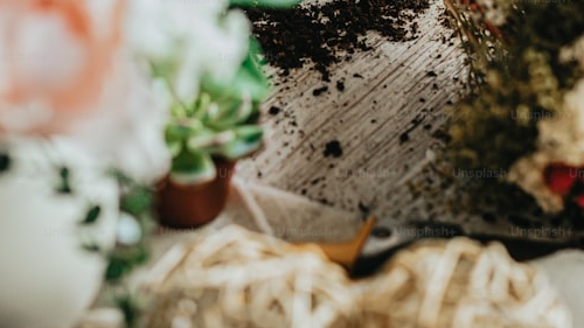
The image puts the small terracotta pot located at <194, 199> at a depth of 722 mm.
